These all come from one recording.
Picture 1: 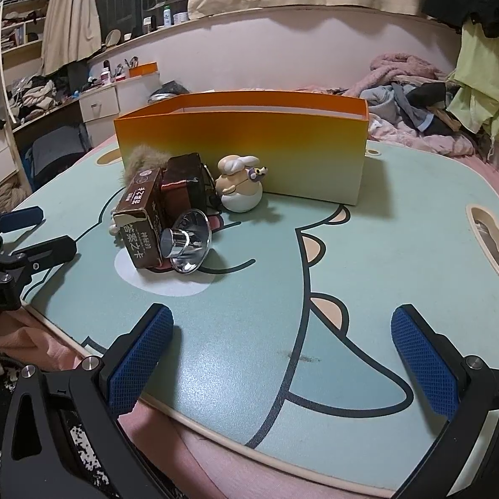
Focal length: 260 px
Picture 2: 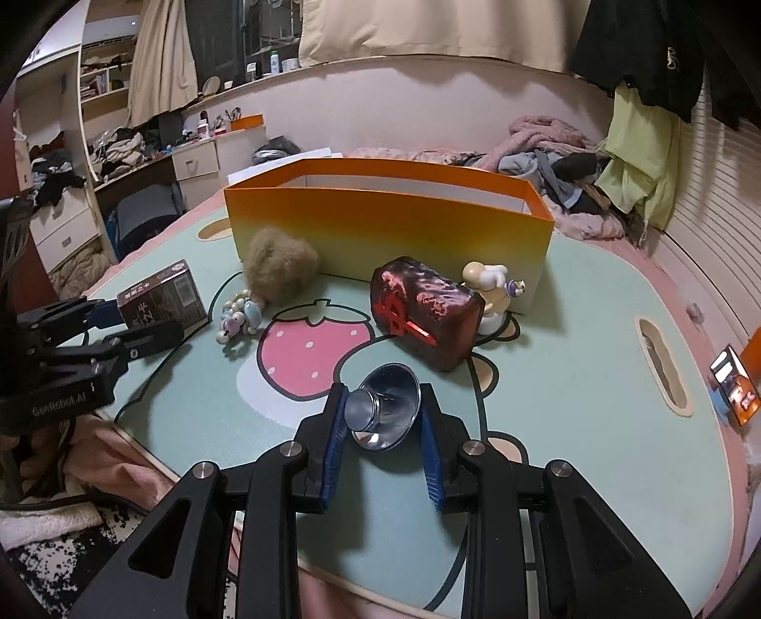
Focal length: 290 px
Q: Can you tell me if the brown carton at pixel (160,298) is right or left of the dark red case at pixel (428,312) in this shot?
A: left
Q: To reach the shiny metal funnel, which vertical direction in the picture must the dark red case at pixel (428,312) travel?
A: down
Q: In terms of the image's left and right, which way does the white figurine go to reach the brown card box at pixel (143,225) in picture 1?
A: left
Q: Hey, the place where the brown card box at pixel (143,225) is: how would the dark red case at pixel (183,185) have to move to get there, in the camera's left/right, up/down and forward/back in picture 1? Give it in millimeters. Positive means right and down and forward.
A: -14, 26, -25
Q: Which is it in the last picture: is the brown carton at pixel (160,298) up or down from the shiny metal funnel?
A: up
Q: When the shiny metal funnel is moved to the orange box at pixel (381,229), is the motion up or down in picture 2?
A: up
